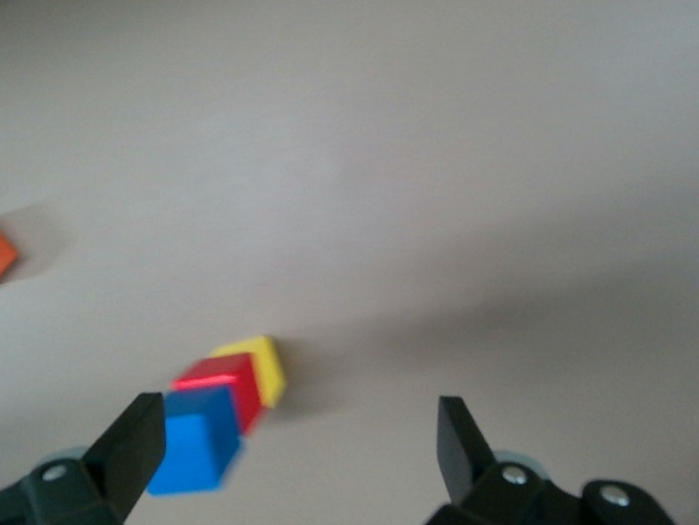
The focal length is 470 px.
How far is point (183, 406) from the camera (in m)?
0.29
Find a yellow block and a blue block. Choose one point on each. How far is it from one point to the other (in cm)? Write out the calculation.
Yellow block: at (271, 383), depth ≈ 39.4 cm
Blue block: at (202, 425), depth ≈ 27.6 cm
Difference in the image plane ≈ 2.7 cm
Depth difference = 39.4 − 27.6 = 11.8 cm
Straight-line distance = √(difference in the image plane² + depth difference²) = √(2.7² + 11.8²) = 12.1 cm
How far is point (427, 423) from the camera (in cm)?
41.2
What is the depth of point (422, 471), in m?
0.42
